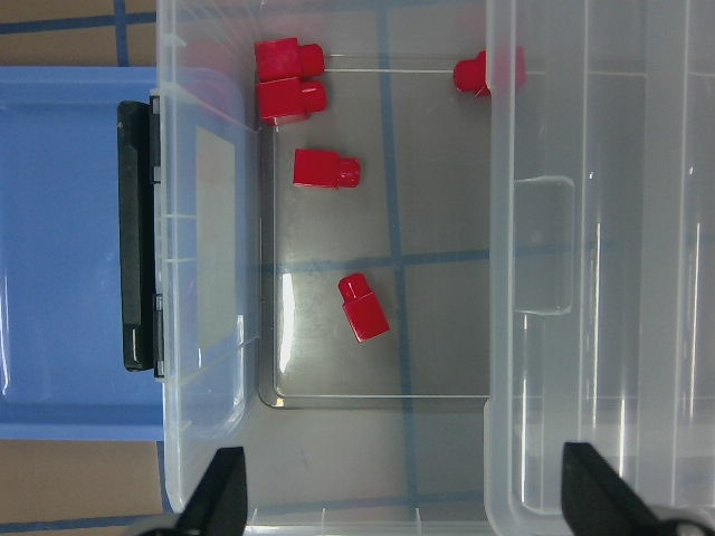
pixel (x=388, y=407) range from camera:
0.49m
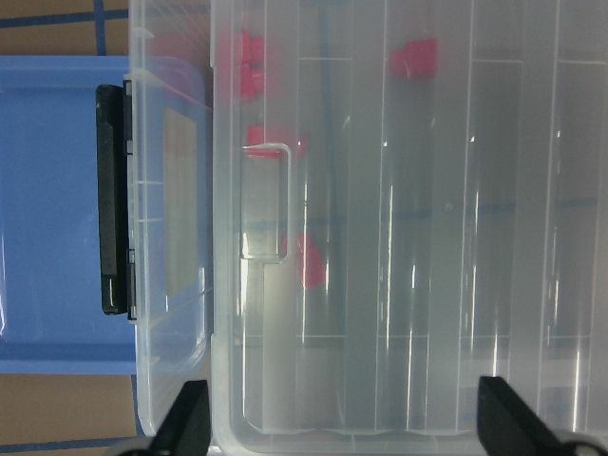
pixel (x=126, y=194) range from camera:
0.34m
